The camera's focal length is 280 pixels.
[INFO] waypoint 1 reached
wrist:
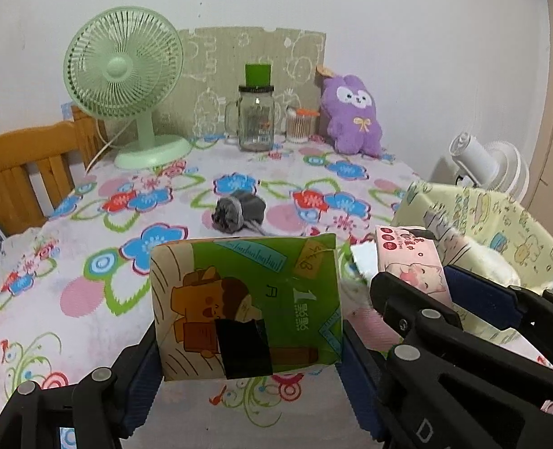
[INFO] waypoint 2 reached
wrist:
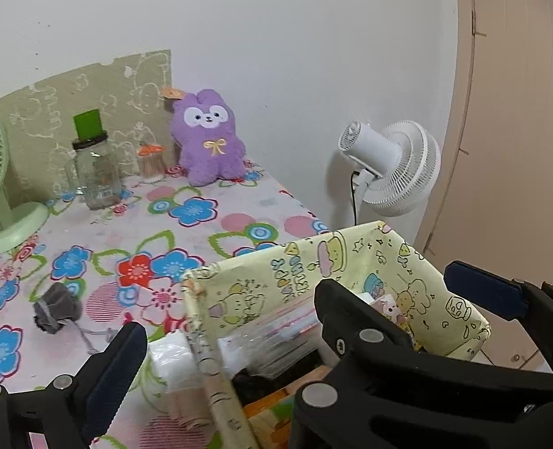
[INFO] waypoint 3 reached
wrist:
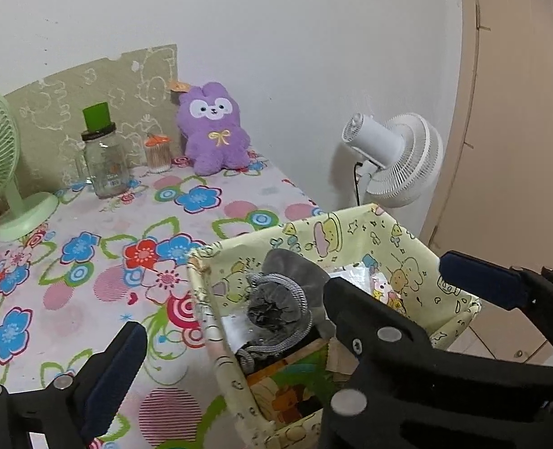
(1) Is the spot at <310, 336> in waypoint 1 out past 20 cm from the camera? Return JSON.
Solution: {"result": false}
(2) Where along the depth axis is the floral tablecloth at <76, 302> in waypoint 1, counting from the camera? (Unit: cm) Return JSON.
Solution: {"result_cm": 22.1}
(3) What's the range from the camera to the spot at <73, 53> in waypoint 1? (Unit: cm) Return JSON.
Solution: {"result_cm": 30.5}
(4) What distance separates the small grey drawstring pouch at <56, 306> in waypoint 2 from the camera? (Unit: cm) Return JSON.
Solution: {"result_cm": 22.2}
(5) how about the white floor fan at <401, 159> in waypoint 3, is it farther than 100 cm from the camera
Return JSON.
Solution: {"result": false}
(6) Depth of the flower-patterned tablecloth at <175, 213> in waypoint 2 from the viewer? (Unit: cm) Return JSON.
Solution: {"result_cm": 44.2}
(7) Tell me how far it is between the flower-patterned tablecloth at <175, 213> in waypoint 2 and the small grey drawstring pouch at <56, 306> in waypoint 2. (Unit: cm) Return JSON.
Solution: {"result_cm": 25.5}
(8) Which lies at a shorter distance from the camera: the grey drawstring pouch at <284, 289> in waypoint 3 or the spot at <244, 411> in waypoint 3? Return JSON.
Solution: {"result": "spot at <244, 411> in waypoint 3"}
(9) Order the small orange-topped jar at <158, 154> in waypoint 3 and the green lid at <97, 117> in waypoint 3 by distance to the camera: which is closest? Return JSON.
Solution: {"result": "green lid"}
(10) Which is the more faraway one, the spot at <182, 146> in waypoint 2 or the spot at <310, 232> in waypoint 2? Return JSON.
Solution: {"result": "spot at <182, 146> in waypoint 2"}
